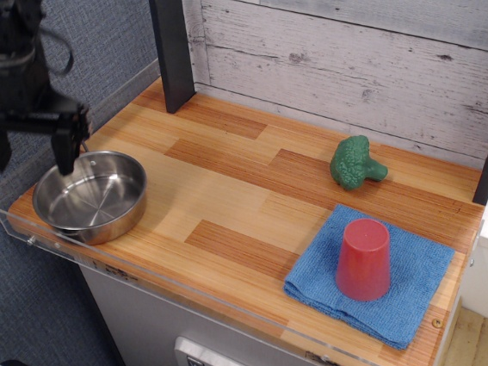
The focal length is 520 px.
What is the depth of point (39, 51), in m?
0.397
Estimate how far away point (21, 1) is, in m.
0.341
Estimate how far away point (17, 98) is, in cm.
38.4
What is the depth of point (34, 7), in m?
0.365
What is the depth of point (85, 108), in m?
0.403
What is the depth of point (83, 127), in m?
0.414
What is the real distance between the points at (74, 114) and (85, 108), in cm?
2.1
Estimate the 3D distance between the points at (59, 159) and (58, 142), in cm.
1.9
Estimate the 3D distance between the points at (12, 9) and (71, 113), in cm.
8.2
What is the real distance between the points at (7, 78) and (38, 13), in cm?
5.2
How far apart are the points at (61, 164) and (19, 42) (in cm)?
10.4
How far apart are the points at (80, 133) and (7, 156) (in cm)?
8.0
